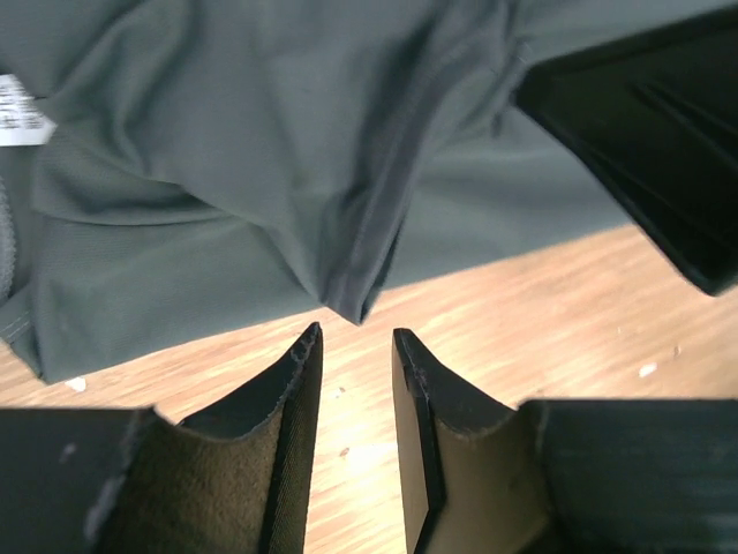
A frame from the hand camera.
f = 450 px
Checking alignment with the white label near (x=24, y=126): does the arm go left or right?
left
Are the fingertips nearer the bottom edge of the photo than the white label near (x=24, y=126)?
yes
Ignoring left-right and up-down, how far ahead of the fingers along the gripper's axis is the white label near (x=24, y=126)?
6.0 centimetres
